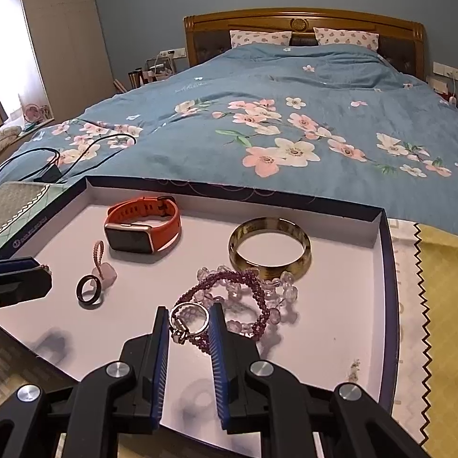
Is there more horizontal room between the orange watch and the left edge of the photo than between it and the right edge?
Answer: no
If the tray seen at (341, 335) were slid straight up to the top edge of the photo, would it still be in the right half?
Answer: yes
